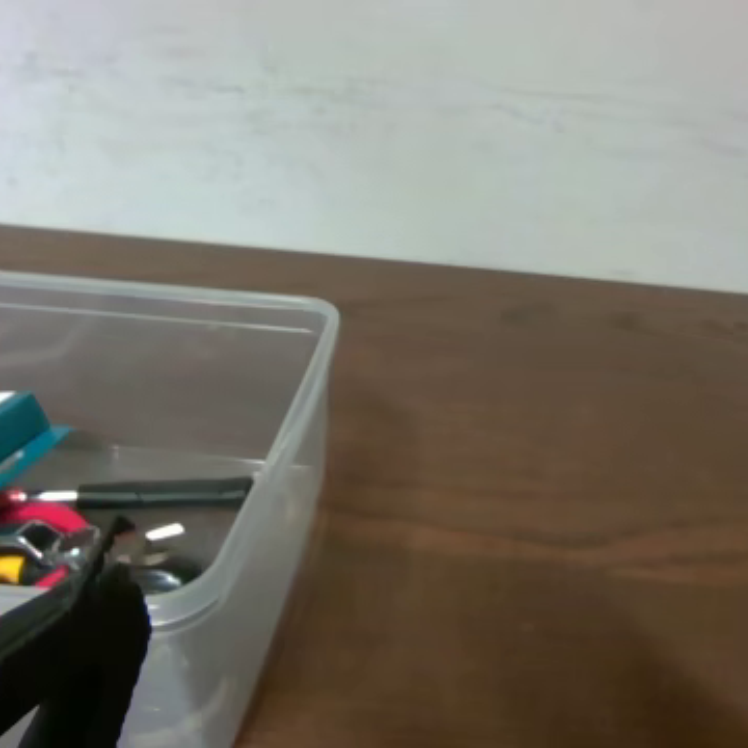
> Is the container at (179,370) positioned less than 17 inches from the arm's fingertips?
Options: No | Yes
Yes
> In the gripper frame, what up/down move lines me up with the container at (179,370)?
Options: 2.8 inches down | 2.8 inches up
2.8 inches down
